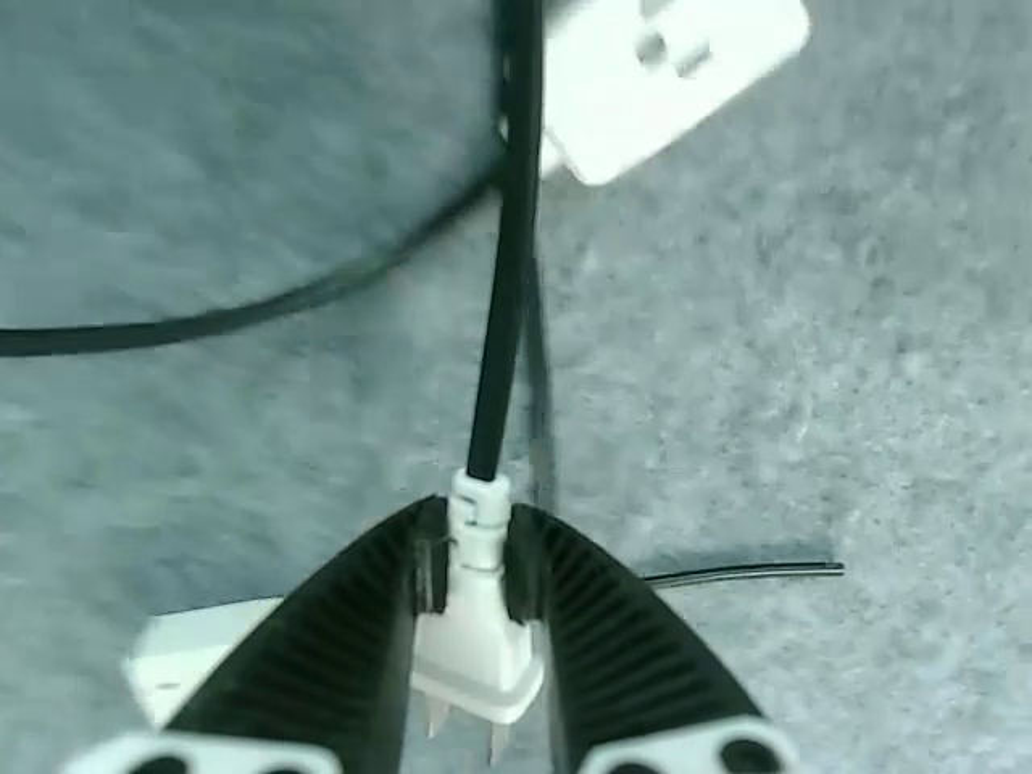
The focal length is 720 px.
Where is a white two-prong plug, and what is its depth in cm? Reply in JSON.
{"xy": [478, 665], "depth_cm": 12.5}
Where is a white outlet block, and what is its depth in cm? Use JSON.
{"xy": [636, 68], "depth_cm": 13.9}
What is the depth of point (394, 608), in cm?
10.2
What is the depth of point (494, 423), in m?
0.125
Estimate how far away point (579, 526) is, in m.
0.193
